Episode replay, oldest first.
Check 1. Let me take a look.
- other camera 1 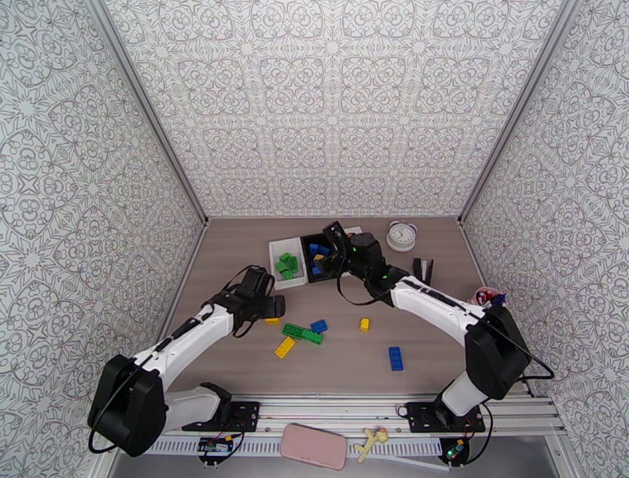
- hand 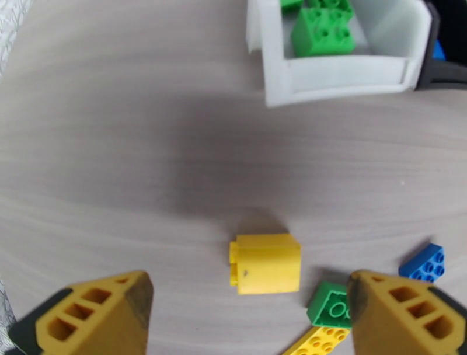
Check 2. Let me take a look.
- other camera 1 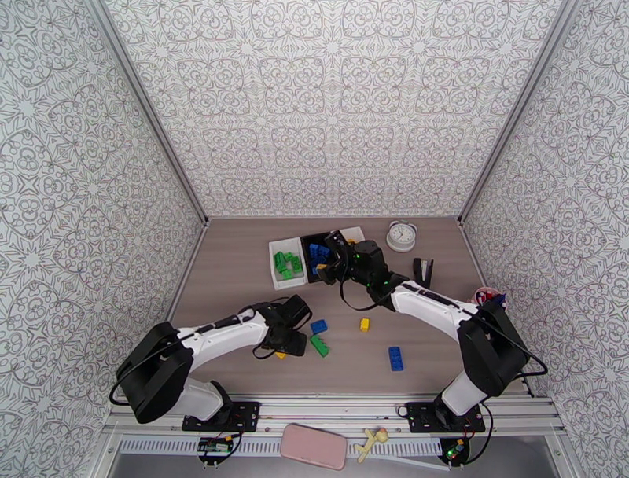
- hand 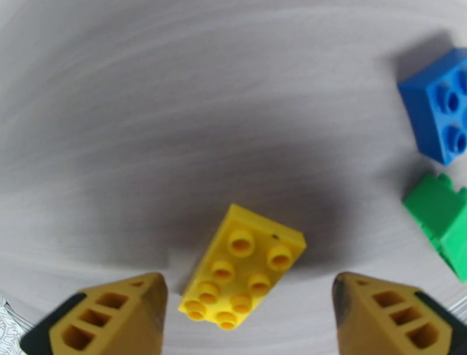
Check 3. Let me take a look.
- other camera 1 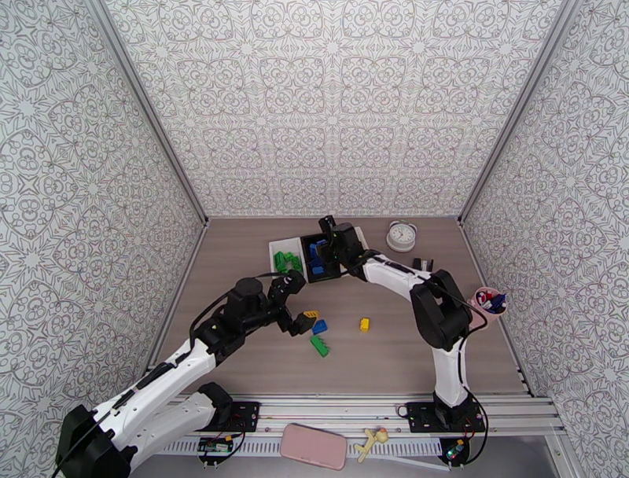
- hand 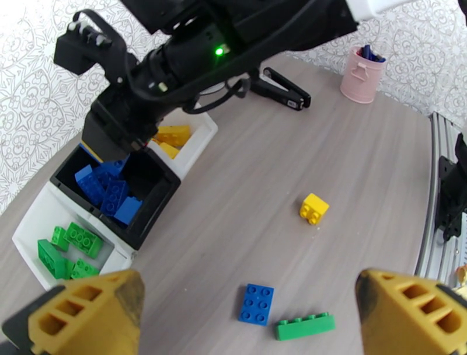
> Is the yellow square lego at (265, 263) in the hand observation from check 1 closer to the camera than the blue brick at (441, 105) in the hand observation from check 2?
nope
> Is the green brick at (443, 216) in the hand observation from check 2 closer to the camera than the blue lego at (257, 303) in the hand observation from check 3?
yep
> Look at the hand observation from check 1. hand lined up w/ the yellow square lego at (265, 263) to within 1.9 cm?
nope
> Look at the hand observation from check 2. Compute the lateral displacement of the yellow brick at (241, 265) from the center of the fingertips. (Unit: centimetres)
left by 0.4 cm
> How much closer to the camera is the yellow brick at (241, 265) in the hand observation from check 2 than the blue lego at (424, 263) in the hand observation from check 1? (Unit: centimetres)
6.8 cm
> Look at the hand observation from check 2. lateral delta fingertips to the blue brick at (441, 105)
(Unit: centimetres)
right by 6.4 cm
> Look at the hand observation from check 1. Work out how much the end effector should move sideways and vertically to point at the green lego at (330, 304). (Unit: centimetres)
right by 6.0 cm, then down by 7.0 cm
